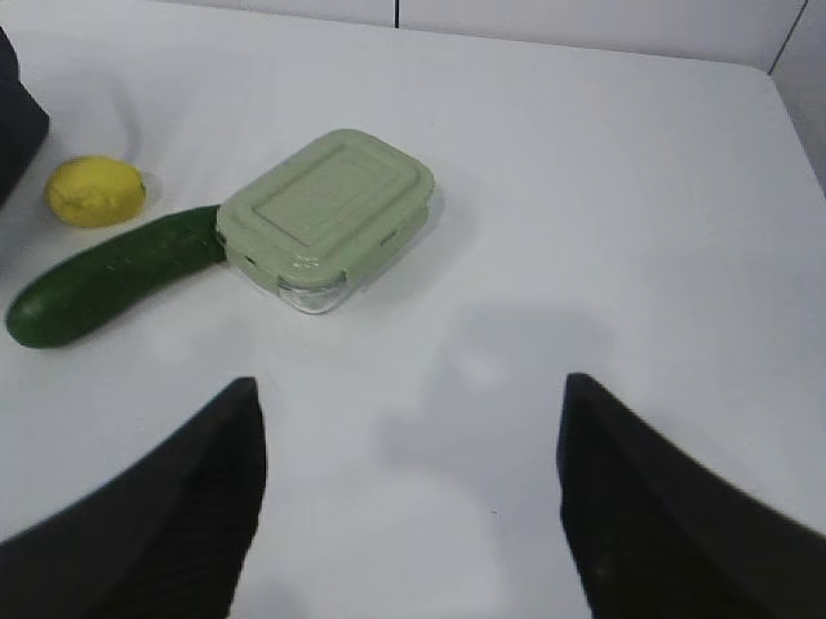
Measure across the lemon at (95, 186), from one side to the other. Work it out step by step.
Actual span ≈ 5.1 cm
Opposite edges: (95, 156), (95, 227)
Span in the image = 227 - 156 = 71 px
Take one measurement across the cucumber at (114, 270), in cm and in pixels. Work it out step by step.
Actual span ≈ 4.5 cm
Opposite edges: (99, 243), (134, 306)
Span in the image = √((134 - 99)² + (306 - 243)²) = 72 px
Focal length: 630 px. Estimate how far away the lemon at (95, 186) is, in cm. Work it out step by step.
Distance = focal length × actual span / span in the image = 630 × 5.1 / 71 = 45.3 cm
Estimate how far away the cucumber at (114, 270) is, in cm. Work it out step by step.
Distance = focal length × actual span / span in the image = 630 × 4.5 / 72 = 39.4 cm
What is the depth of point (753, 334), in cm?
43.3
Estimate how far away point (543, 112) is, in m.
0.59
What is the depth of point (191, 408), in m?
0.39
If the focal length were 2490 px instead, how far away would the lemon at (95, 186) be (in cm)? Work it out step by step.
Distance = focal length × actual span / span in the image = 2490 × 5.1 / 71 = 178.9 cm
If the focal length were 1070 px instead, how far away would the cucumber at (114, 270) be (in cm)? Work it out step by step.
Distance = focal length × actual span / span in the image = 1070 × 4.5 / 72 = 66.9 cm
